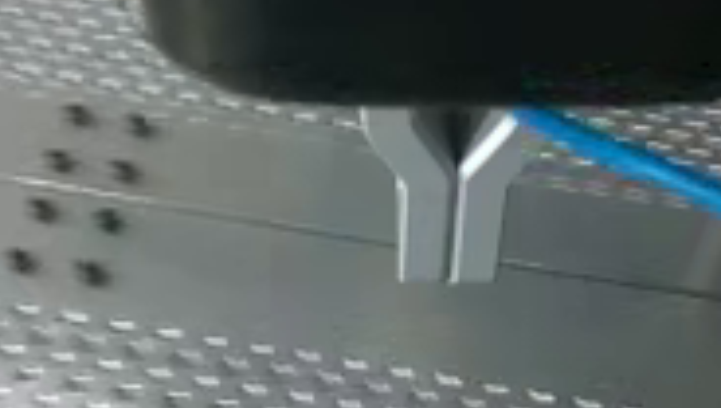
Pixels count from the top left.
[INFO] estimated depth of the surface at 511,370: 20.1 inches
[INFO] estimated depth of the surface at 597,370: 20.3 inches
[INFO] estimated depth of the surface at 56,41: 24.0 inches
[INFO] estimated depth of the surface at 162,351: 19.6 inches
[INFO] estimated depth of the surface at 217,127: 23.0 inches
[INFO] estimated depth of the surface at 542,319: 20.9 inches
